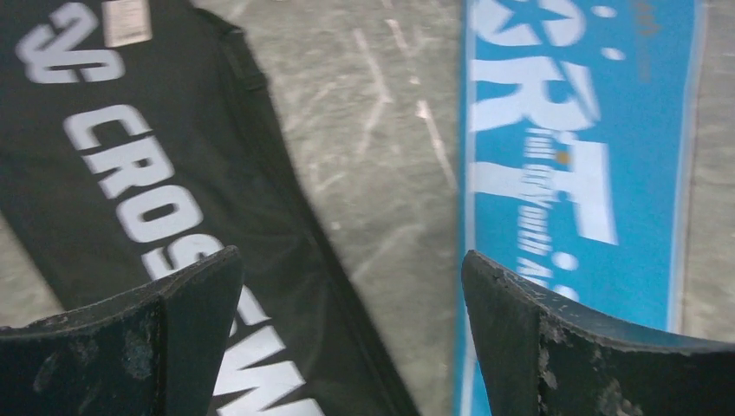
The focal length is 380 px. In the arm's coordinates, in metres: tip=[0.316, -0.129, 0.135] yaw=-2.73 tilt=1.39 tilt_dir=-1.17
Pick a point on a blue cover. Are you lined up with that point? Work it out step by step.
Blue cover: pixel (580, 67)
Spot straight below the gripper: (347, 314)
Gap right in the picture ≈ 0.196 m
Gap up in the picture ≈ 0.214 m
Picture right, in the arm's axes = (cos(yaw), sin(yaw)) = (cos(-2.73), sin(-2.73)) = (-0.916, -0.400)
Picture up, in the arm's axes = (-sin(yaw), cos(yaw)) = (0.400, -0.916)
Move = gap right * picture right + gap up * picture up = 0.196 * (-0.916, -0.400) + 0.214 * (0.400, -0.916) = (-0.094, -0.274) m
Goal = tip + move = (0.316, -0.129) + (-0.094, -0.274) = (0.222, -0.403) m
Length of the move = sqrt((-0.094)^2 + (-0.274)^2) = 0.290 m
Lined up (within 0.02 m)? 0.290 >= 0.02, so no
